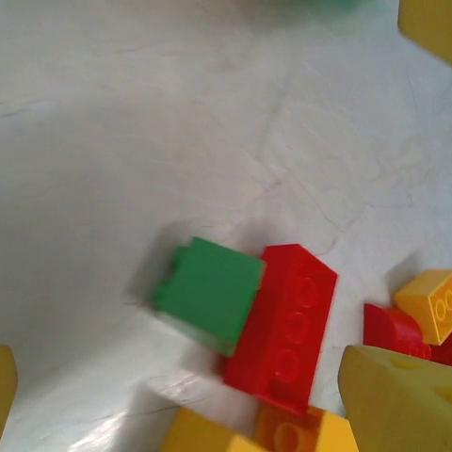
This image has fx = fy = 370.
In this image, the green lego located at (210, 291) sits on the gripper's right.
